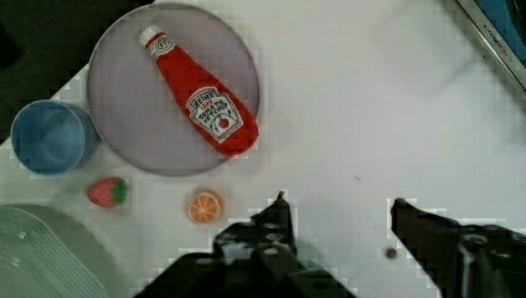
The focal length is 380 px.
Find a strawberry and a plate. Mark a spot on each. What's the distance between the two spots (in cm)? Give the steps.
Strawberry: pixel (108, 191), depth: about 54.6 cm
Plate: pixel (124, 117), depth: about 55.8 cm
Offset across the image: about 10.8 cm
Depth offset = 55.8 - 54.6 = 1.2 cm
Distance = sqrt(offset across the image^2 + depth offset^2) = sqrt(10.8^2 + 1.2^2) = 10.9 cm
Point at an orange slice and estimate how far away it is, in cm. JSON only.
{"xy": [205, 206], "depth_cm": 56.0}
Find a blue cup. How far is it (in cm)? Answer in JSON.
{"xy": [50, 135], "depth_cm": 54.5}
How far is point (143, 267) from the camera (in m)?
0.561
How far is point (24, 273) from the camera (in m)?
0.529
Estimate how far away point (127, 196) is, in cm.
56.1
